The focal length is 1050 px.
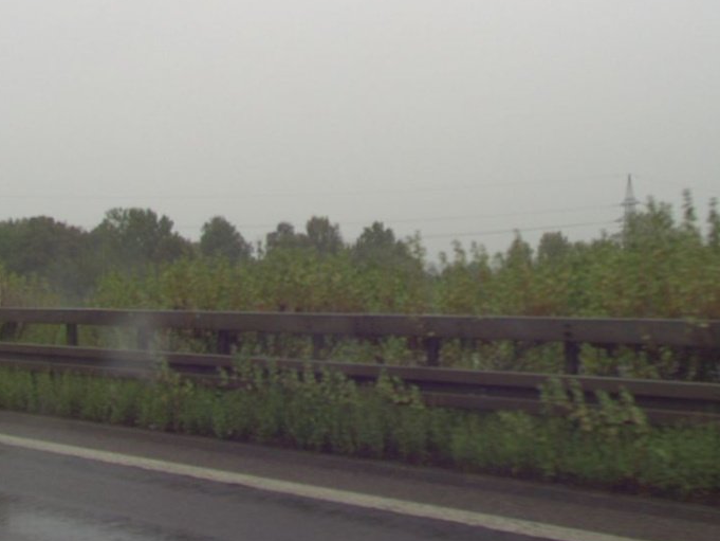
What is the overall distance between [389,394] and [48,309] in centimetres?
665

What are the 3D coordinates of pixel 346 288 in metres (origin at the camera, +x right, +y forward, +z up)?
(-0.16, 12.02, -0.20)

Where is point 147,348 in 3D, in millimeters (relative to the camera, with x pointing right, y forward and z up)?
(-2336, 11529, -833)

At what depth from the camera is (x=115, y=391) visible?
11014 mm

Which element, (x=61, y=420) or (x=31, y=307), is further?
(x=31, y=307)

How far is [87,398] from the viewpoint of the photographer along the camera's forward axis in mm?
11311

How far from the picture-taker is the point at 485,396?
8255mm

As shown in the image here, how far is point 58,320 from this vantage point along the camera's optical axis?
12219mm

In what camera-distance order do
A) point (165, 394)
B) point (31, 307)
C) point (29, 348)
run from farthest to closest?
point (31, 307), point (29, 348), point (165, 394)

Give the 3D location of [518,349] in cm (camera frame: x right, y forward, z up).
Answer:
(128, 864, -63)

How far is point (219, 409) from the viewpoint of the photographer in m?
9.96

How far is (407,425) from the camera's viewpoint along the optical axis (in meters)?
8.54

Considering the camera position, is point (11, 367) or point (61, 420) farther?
point (11, 367)

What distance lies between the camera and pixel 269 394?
9524mm

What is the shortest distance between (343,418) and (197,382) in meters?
2.06

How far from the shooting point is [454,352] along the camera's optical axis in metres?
9.81

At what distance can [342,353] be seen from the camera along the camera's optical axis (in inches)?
387

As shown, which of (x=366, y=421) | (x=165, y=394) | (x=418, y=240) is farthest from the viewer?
(x=165, y=394)

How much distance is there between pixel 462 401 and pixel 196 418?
2870mm

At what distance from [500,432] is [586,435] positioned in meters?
1.15

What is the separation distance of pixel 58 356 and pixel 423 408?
521cm

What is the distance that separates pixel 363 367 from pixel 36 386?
4.72m
